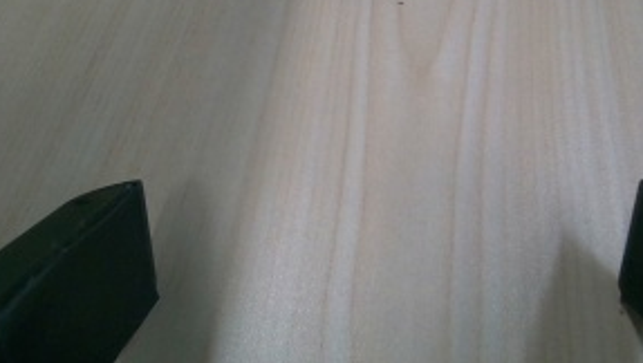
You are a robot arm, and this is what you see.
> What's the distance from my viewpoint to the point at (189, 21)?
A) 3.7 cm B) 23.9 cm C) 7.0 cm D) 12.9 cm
D)
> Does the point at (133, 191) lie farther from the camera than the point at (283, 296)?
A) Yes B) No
B)
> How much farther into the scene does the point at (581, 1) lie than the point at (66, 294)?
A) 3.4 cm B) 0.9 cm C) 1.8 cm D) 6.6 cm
D)
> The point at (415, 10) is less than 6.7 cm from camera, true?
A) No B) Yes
A)
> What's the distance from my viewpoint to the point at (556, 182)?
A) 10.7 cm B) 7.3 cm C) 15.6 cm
A)
